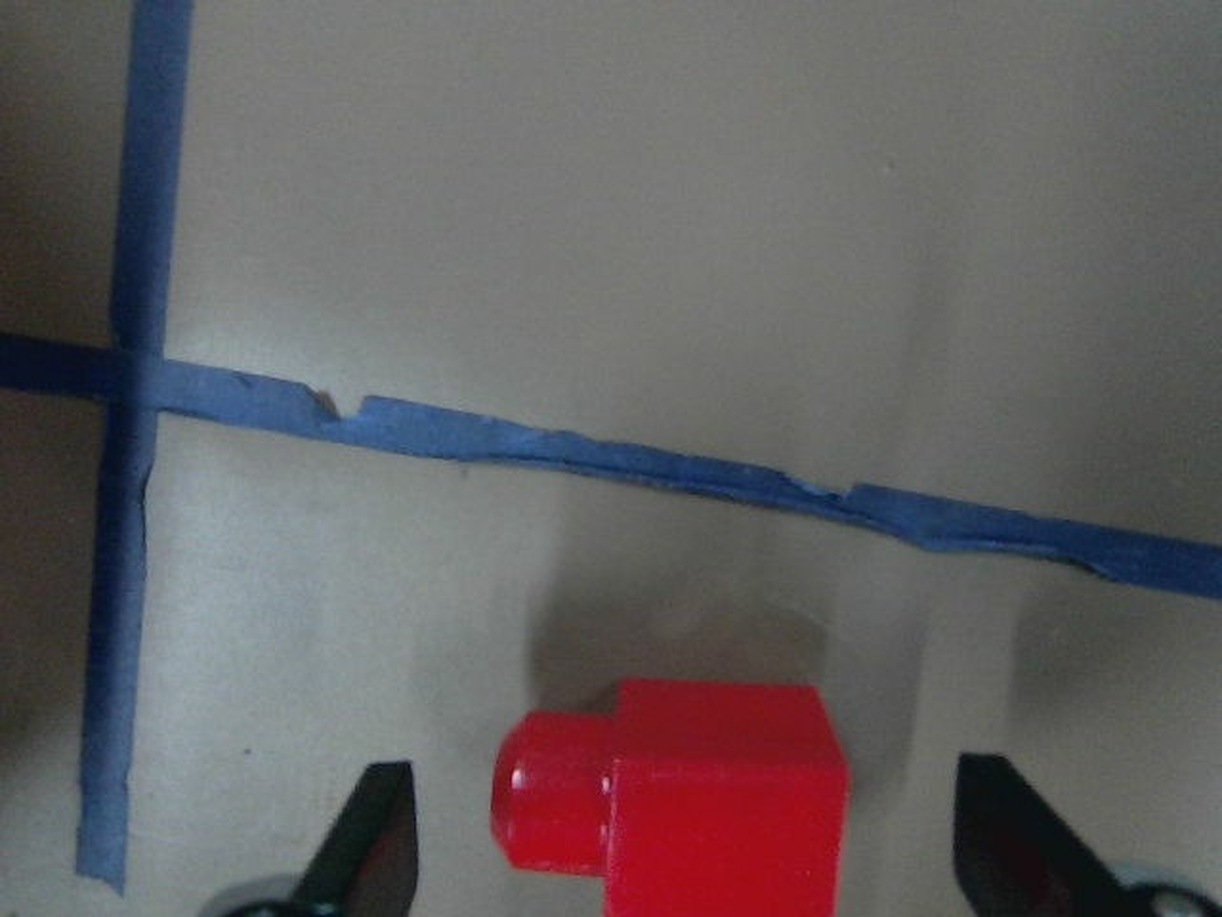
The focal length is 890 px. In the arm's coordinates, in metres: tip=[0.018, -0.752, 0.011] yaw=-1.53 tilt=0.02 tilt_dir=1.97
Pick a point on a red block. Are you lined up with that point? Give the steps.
Red block: at (701, 797)
Where the gripper would land: (680, 778)
Offset right in the picture: about 0.002 m
Offset up in the picture: about 0.008 m (measured parallel to the ground, though from here the point appears below the landing spot)
Picture right, in the arm's axes = (cos(yaw), sin(yaw)) = (cos(-1.53), sin(-1.53)) = (0.041, -0.999)
Picture up, in the arm's axes = (-sin(yaw), cos(yaw)) = (0.999, 0.041)
Move = offset right * picture right + offset up * picture up = 0.002 * (0.041, -0.999) + 0.008 * (0.999, 0.041) = (0.008, -0.002) m
Goal = tip + move = (0.018, -0.752) + (0.008, -0.002) = (0.026, -0.754) m
Length of the move = sqrt(0.008^2 + (-0.002)^2) = 0.008 m
Lined up (within 0.02 m)? 0.008 < 0.02, so yes
